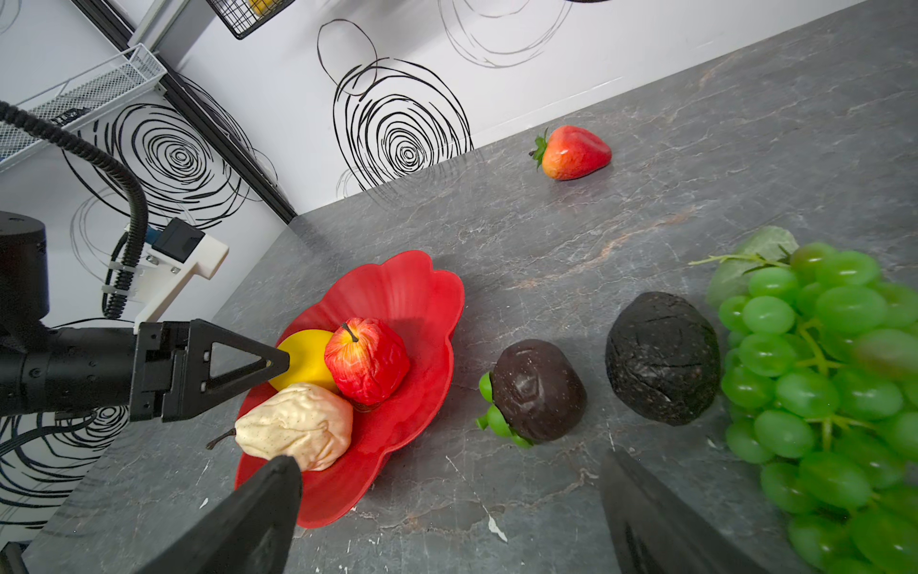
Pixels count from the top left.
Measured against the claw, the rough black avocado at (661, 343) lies right.
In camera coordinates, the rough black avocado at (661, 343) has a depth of 17.2 cm.
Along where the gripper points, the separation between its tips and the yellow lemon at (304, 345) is 20.3 cm.
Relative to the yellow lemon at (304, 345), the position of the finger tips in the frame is lower.
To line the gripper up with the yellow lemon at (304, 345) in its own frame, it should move 14.2 cm left and 10.9 cm down.
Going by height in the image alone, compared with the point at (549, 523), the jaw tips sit higher.
